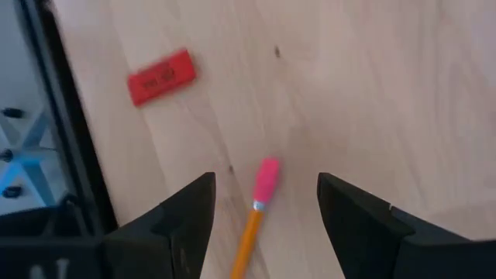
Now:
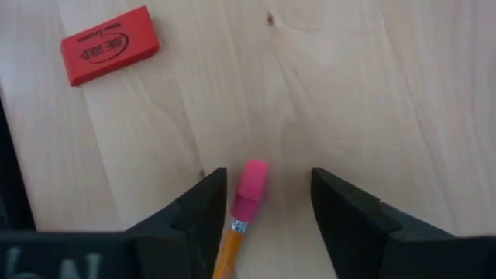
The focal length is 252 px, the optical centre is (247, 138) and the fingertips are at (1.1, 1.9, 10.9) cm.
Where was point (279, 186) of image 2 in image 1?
[288, 176]
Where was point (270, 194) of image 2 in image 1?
[283, 182]
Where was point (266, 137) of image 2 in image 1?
[278, 140]
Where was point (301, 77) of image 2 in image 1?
[303, 93]
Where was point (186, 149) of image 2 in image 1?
[218, 151]
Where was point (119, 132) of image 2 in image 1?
[170, 139]
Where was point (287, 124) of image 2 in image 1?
[293, 129]
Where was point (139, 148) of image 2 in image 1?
[185, 150]
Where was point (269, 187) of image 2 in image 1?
[281, 177]
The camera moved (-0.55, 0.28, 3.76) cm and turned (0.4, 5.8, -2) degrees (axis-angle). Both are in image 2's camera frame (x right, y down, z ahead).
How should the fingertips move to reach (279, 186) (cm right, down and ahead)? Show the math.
In image 1: (288, 176)
Lens distortion: small
Without the rotation = (288, 176) rotated by (-0.4, -5.8, 2) degrees = (261, 178)
Disparity in x = 261 - 279 = -18 px
Pixels from centre = 261 - 247 = 14 px
Depth = (focal length · move right - pixels from centre · move ahead) / disparity = (252 · (-0.55) - 14 · 3.76) / (-18) = (-138.6 - 52.64) / (-18) = -191.24 / (-18) = 10.6 cm
Right of the camera = (x - centre x) · depth / focal length = (279 - 247) · 10.6 / 252 = 1.3 cm
Down from the camera = (y - centre y) · depth / focal length = (186 - 138) · 10.6 / 252 = 2.0 cm
Offset = (right, down, depth) - fingertips = (1.3, 2.0, 10.6) - (1.1, 1.9, 10.9) = (0.2, 0.1, -0.3) cm
Between the fingers? yes
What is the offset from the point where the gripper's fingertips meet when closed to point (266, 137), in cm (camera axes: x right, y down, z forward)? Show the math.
In image 1: (278, 140)
Lens distortion: small
Without the rotation = (278, 140) rotated by (-0.4, -5.8, 2) degrees = (252, 142)
Disparity in x = 252 - 266 = -14 px
Pixels from centre = 252 - 247 = 5 px
Depth = (focal length · move right - pixels from centre · move ahead) / disparity = (252 · (-0.55) - 5 · 3.76) / (-14) = (-138.6 - 18.8) / (-14) = -157.4 / (-14) = 11.2 cm
Right of the camera = (x - centre x) · depth / focal length = (266 - 247) · 11.2 / 252 = 0.8 cm
Down from the camera = (y - centre y) · depth / focal length = (137 - 138) · 11.2 / 252 = 0.0 cm
Offset = (right, down, depth) - fingertips = (0.8, 0.0, 11.2) - (1.1, 1.9, 10.9) = (-0.3, -1.9, 0.3) cm
Between the fingers? maybe
